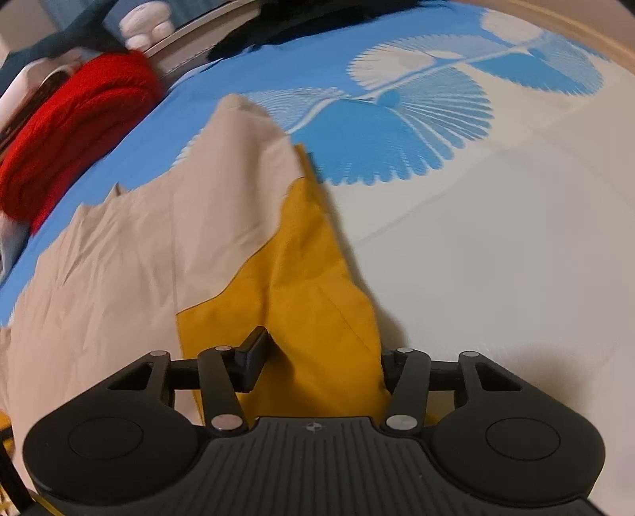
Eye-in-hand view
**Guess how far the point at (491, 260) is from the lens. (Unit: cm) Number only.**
16.8

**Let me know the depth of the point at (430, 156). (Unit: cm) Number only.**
22.8

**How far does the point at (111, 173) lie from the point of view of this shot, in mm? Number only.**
495

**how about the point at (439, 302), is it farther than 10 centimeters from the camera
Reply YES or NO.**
YES

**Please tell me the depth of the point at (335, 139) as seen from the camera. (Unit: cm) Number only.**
27.9

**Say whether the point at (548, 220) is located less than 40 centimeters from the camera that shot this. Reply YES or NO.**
YES

